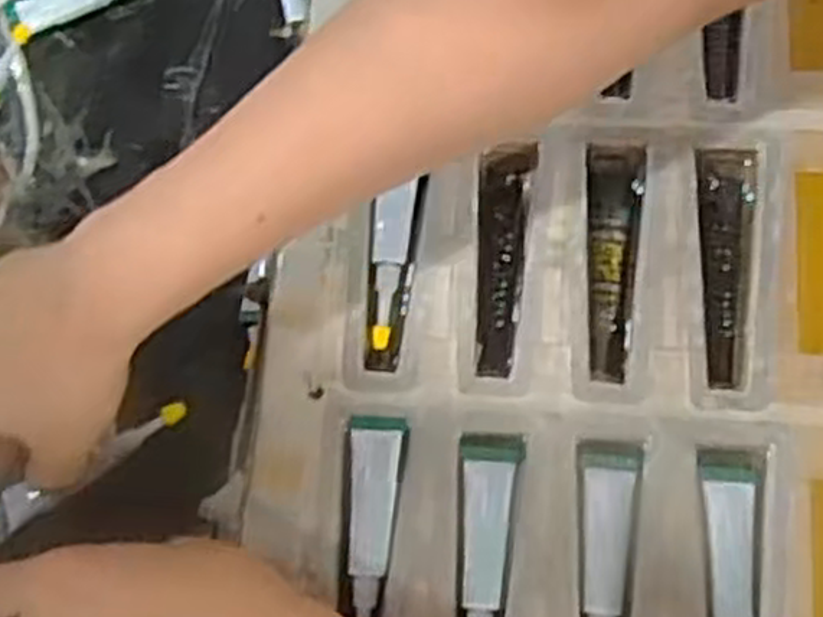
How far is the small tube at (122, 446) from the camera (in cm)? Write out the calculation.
Opposite edges: (0, 521), (185, 402)
Actual size ≈ 8.7 cm
Size in the image = sqrt((185 - 0)^2 + (521 - 402)^2) = 220 px
Focal length ≈ 1050 px
Distance = focal length * actual size / size in the image = 1050 * 8.7 / 220 = 41.5 cm
